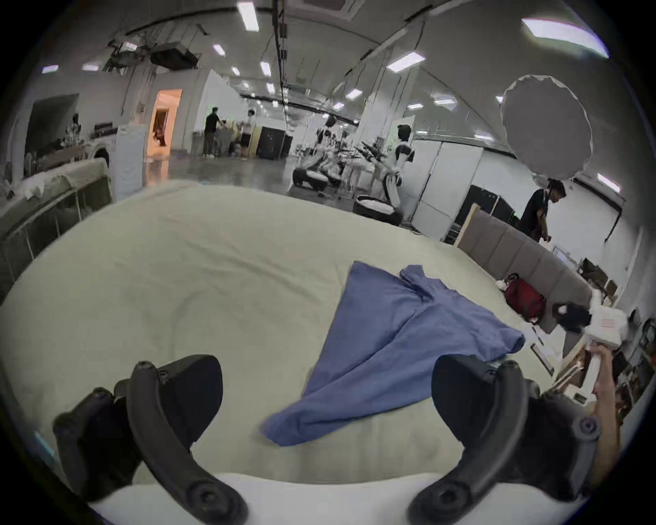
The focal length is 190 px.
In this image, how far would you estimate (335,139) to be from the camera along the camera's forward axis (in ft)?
11.532

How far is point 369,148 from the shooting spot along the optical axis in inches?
82.11

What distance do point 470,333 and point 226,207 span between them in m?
0.859

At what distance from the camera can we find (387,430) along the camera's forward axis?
0.588 ft

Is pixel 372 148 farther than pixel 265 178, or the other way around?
pixel 265 178

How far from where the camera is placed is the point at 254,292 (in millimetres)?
330

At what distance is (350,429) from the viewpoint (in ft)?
0.575

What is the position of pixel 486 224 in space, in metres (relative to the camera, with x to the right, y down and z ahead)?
(1.087, -0.265, 1.028)

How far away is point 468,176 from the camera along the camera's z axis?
85.18 inches

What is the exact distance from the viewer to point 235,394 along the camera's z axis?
0.175m

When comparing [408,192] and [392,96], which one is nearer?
[408,192]

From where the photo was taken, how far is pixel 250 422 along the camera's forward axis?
6.02 inches

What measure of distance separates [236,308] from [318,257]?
0.897 ft

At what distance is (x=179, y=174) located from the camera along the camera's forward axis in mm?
2644

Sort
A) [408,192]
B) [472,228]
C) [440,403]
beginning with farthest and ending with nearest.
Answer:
[408,192]
[472,228]
[440,403]

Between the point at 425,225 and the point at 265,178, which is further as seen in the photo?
the point at 265,178

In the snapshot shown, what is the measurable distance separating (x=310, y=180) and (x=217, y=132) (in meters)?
4.282

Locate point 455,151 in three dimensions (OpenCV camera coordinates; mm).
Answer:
(2082, -1822, 2376)

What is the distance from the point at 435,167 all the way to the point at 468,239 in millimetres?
2452

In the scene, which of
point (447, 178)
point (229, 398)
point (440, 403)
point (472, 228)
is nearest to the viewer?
point (440, 403)

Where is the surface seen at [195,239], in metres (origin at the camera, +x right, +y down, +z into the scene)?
(-0.325, -0.058, 0.403)

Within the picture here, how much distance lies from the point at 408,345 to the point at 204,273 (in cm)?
40.2

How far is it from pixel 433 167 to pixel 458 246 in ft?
8.063
